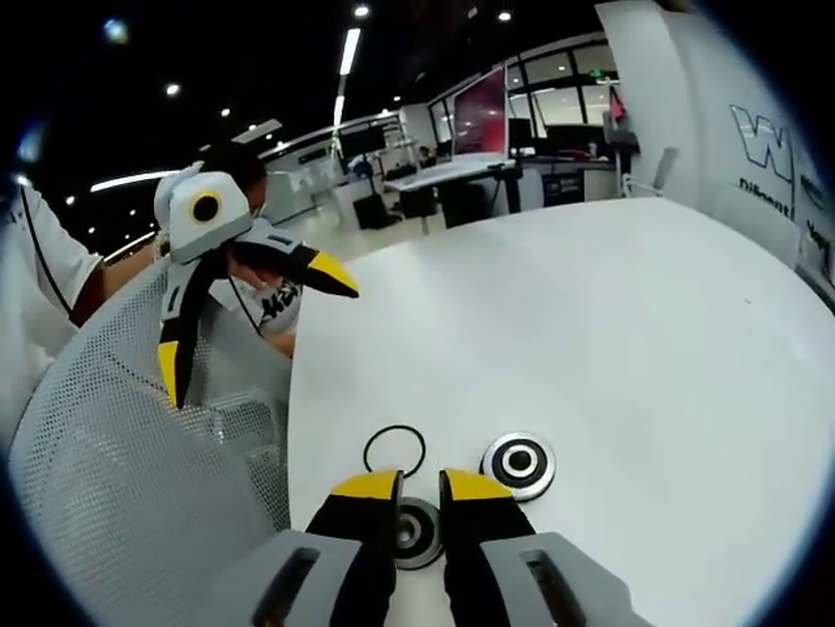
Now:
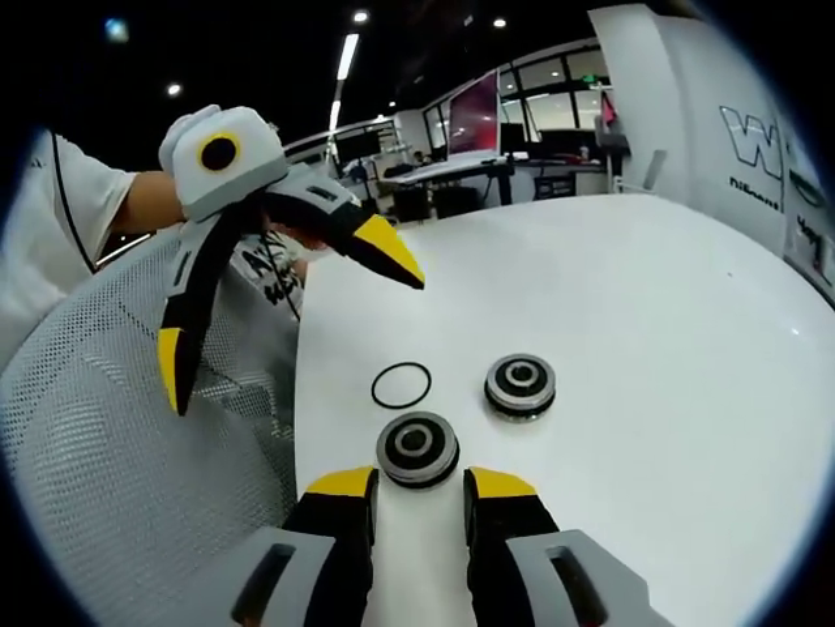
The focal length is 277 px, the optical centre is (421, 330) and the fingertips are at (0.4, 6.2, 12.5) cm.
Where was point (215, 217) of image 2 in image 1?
[197, 260]
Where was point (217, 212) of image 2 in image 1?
[199, 256]
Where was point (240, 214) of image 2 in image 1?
[213, 260]
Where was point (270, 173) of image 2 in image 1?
[241, 225]
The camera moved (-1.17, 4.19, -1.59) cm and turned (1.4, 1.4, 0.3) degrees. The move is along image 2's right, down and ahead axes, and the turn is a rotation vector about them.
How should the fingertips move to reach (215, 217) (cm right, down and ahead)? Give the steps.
Match in image 1: (197, 260)
Lens distortion: too large to triangulate
Depth: about 13.7 cm
Right of the camera: about -13.9 cm
Down from the camera: about -7.6 cm
Offset = (right, down, depth) - fingertips = (-13.9, -7.6, 13.7) - (0.4, 6.2, 12.5) = (-14.3, -13.8, 1.2) cm
Is that point where the fingertips would close? no
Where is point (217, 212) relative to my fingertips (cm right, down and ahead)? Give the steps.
Match in image 1: (199, 256)
Lens distortion: too large to triangulate
Depth: about 13.7 cm
Right of the camera: about -13.9 cm
Down from the camera: about -8.0 cm
Offset = (right, down, depth) - fingertips = (-13.9, -8.0, 13.7) - (0.4, 6.2, 12.5) = (-14.3, -14.2, 1.2) cm
Is that point where the fingertips would close? no
